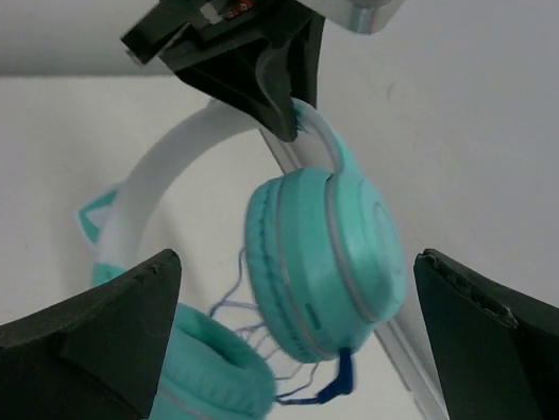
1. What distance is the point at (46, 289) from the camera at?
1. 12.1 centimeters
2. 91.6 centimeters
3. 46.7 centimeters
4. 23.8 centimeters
3. 46.7 centimeters
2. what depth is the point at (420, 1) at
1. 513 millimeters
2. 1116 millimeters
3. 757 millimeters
1. 513 millimeters
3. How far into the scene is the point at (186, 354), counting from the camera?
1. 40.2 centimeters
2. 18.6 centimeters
2. 18.6 centimeters
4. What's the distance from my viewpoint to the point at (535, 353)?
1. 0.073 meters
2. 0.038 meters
1. 0.073 meters
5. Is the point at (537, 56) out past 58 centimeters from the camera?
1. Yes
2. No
2. No
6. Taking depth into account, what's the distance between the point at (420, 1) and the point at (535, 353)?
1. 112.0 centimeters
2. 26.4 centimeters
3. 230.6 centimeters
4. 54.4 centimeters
4. 54.4 centimeters
